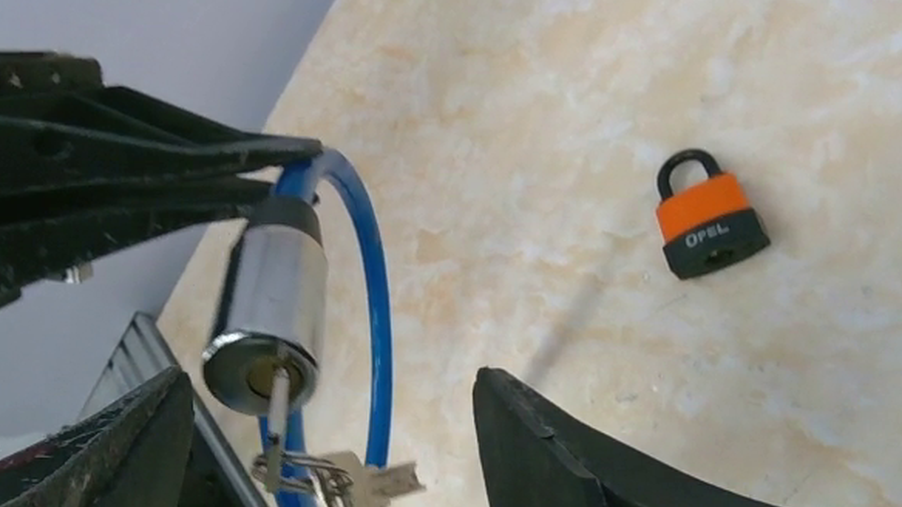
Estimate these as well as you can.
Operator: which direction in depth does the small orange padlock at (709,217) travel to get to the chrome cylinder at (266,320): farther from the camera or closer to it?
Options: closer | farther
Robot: closer
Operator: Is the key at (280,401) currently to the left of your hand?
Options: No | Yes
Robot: Yes
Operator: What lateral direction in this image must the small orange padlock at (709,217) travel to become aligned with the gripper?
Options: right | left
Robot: left
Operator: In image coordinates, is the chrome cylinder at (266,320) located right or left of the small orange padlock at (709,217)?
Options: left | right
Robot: left
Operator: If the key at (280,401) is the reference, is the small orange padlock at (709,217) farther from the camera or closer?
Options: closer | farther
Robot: farther
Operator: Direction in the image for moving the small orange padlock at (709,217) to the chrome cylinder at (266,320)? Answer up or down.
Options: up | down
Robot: down
